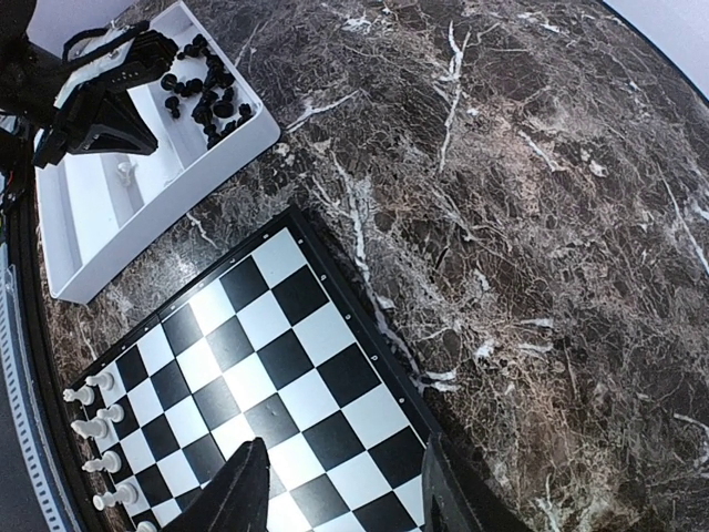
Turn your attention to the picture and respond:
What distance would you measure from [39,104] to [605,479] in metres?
0.485

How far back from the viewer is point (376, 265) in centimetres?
26.5

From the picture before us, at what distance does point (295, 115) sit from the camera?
12.39 inches

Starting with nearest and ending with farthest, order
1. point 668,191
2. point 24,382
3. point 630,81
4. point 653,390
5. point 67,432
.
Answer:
point 653,390, point 668,191, point 630,81, point 67,432, point 24,382

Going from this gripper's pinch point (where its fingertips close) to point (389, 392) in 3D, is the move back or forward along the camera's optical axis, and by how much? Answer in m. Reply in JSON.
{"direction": "forward", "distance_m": 0.132}

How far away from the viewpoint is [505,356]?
0.229 meters

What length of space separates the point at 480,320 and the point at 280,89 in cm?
26.6

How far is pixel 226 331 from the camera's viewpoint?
0.262 meters

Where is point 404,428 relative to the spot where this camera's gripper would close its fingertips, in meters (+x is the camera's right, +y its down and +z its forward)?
(0.037, 0.047, 0.124)

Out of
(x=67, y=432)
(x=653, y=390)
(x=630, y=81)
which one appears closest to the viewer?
(x=653, y=390)

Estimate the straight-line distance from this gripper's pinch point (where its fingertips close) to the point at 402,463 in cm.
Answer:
14.3

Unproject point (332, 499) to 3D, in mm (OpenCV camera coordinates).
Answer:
(-7, 151, 216)

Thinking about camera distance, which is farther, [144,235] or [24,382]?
[24,382]

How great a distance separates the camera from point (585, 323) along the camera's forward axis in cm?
22.0

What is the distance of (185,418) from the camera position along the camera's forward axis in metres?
0.253

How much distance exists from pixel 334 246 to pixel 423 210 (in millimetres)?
70

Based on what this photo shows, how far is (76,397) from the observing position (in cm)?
26.5

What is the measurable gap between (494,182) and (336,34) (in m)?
0.218

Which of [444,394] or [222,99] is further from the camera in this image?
[222,99]

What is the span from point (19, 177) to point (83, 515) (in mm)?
469

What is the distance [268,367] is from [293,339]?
0.026 metres

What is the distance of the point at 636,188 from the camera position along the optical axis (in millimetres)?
229

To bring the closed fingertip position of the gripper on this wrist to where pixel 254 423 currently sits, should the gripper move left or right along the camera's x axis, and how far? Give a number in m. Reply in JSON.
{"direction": "left", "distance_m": 0.062}

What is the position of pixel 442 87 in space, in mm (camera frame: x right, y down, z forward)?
(82, -151, 287)

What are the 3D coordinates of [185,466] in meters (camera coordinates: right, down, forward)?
(-0.120, 0.151, 0.244)

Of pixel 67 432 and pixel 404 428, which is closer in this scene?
pixel 404 428

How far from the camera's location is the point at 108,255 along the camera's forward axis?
0.969ft
